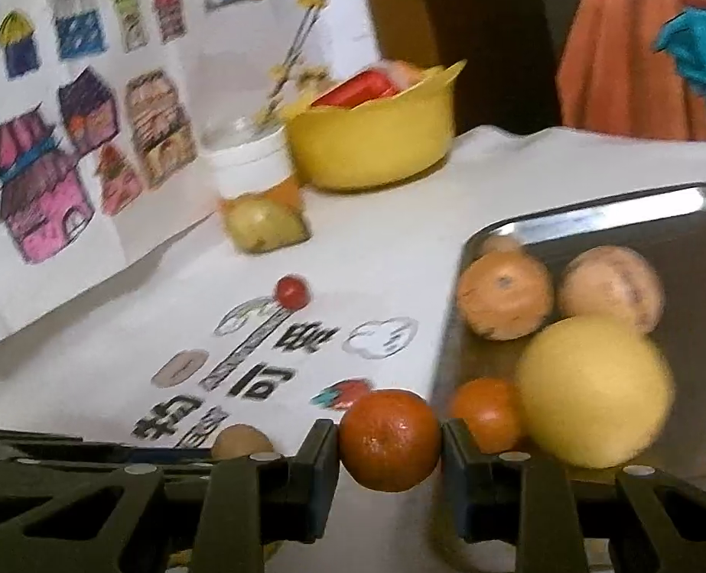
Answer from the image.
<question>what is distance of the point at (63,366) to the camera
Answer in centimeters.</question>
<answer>39.2 cm</answer>
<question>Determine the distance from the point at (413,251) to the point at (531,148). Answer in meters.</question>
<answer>0.247 m</answer>
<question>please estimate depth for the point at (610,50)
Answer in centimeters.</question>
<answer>73.5 cm</answer>
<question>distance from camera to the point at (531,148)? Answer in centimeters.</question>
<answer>58.3 cm</answer>
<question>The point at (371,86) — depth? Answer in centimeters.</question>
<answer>53.0 cm</answer>
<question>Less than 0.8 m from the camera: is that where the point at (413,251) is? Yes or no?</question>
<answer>yes</answer>
